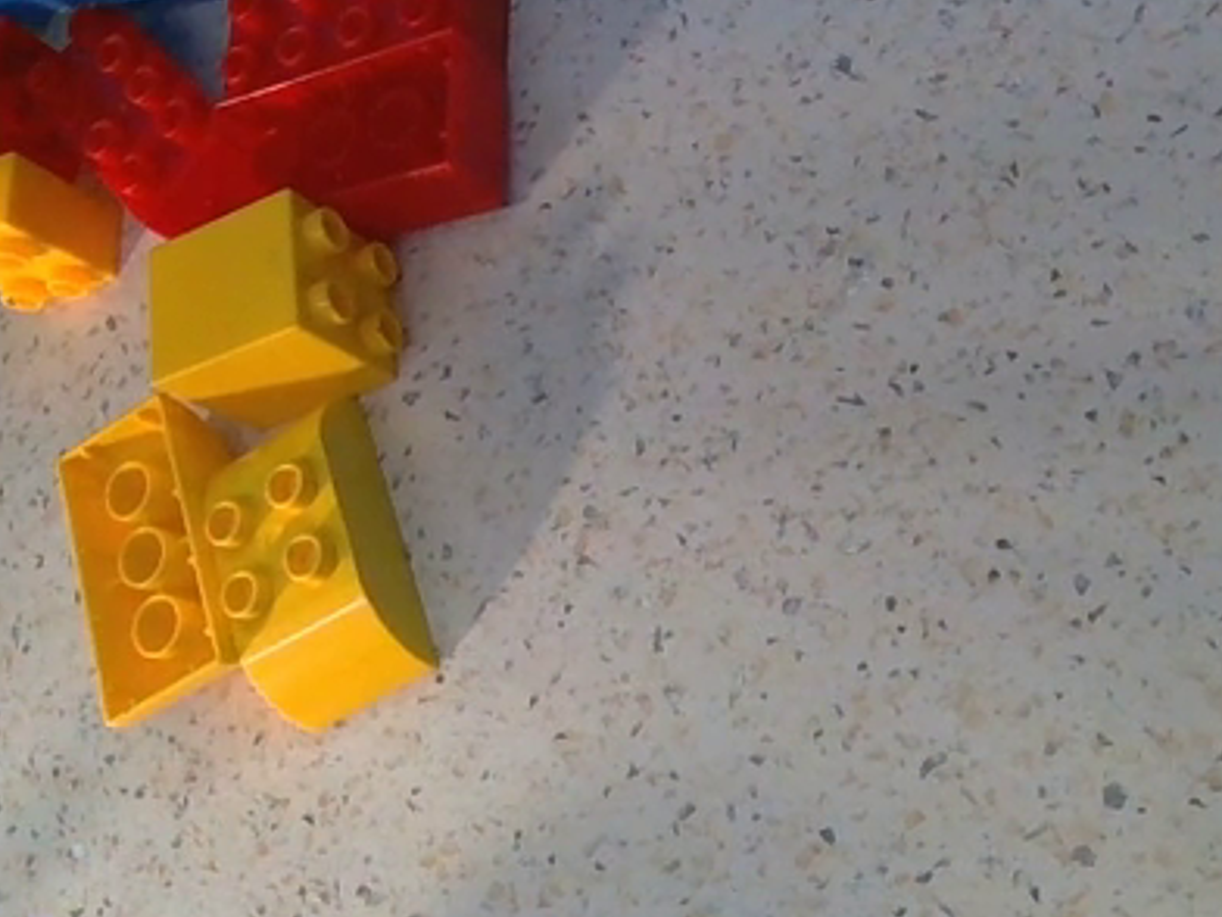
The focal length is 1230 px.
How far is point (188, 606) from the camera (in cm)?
24.6
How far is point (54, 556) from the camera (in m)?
0.291
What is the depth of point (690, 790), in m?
0.216
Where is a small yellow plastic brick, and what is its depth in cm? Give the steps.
Location: (275, 325)
Endpoints: (150, 359), (394, 263)
Apparent size = √((394 − 150)² + (359 − 263)²) = 262 px
Physical size ≈ 5.3 cm
Depth = focal length × physical size / apparent size = 1230 × 5.3 / 262 = 24.9 cm
